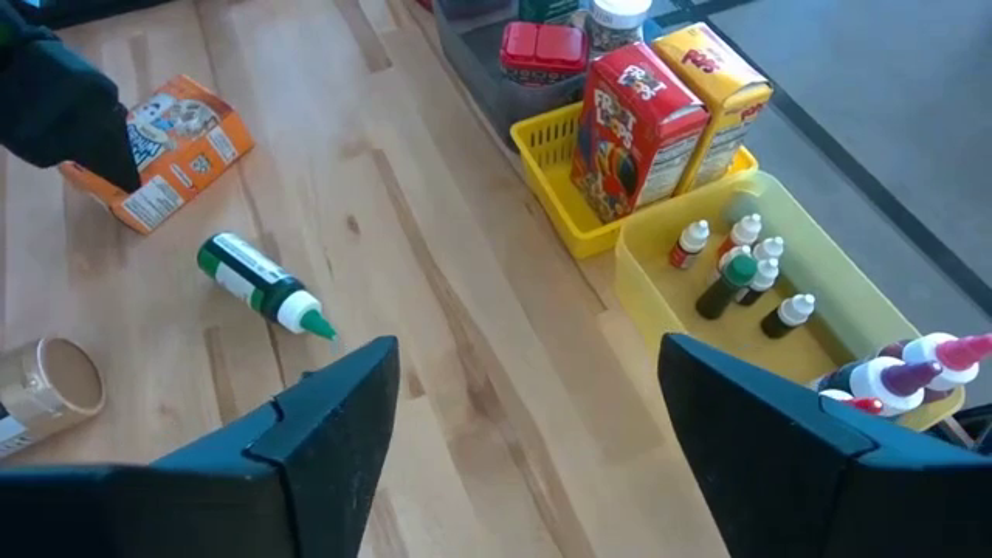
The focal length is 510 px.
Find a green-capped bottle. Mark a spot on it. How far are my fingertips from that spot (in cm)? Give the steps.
Where the fingertips would meet: at (541, 362), depth: about 10.9 cm
Green-capped bottle: at (233, 262), depth: about 35.1 cm
Ahead = object depth - fingertip depth = 35.1 - 10.9 = 24.2 cm
Right of the fingertips: about -19.2 cm
Down from the fingertips: about -2.8 cm
Straight-line distance = sqrt(ahead^2 + right^2 + down^2) = sqrt(24.2^2 + (-19.2)^2 + (-2.8)^2) = 31.0 cm
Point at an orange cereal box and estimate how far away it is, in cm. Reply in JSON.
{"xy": [188, 132], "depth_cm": 39.7}
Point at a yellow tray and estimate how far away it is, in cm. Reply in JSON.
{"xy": [546, 134], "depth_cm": 39.6}
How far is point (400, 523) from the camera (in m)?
0.304
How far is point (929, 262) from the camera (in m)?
1.364
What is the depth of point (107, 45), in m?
0.514
